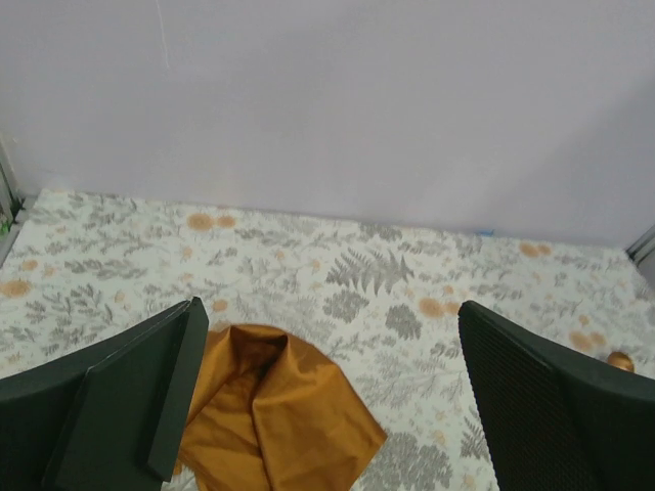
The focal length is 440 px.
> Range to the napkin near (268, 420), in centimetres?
Depth: 49.5cm.
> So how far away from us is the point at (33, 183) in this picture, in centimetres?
I'd say 65.9cm.
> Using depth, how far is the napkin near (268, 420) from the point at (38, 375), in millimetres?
I'd say 446mm.
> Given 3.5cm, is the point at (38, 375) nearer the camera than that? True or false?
false
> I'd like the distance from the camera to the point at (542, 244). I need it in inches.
Looks like 34.2in.
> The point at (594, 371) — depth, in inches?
Approximately 3.2in.
